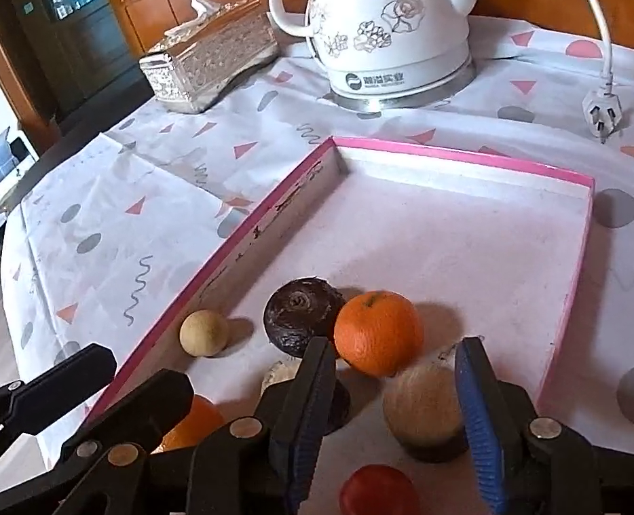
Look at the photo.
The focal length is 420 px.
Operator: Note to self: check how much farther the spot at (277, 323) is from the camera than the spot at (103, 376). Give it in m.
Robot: Around 0.042 m, I think.
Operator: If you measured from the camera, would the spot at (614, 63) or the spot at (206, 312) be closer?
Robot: the spot at (206, 312)
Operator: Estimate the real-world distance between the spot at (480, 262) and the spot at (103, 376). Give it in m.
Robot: Estimated: 0.197 m.
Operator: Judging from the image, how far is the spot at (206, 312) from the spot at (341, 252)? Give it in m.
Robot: Approximately 0.088 m.
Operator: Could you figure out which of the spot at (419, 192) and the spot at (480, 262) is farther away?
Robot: The more distant is the spot at (419, 192).
